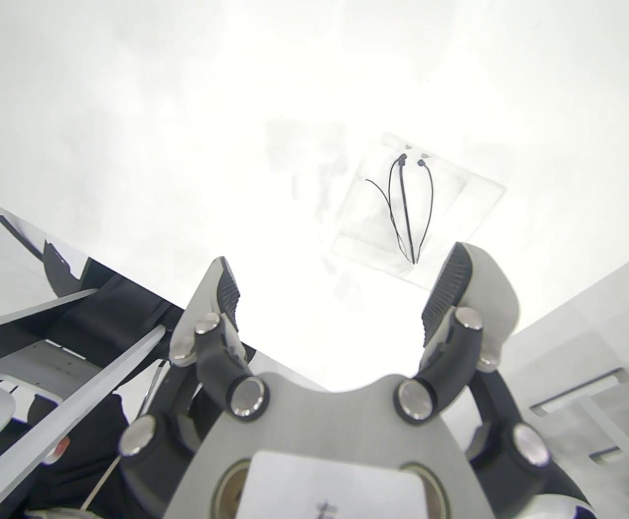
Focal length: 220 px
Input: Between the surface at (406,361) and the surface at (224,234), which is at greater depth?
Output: The surface at (406,361) lies farther out.
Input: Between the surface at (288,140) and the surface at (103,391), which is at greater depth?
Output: The surface at (103,391) lies farther out.
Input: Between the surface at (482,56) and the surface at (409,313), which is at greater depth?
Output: The surface at (409,313) lies farther out.
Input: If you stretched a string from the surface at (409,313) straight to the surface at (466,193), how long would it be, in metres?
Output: The distance is about 0.136 metres.
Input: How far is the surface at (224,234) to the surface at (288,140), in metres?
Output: My estimate is 0.110 metres.
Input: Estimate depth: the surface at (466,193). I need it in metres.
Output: I'd say 0.191 metres.
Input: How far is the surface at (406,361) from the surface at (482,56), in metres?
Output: Approximately 0.303 metres.
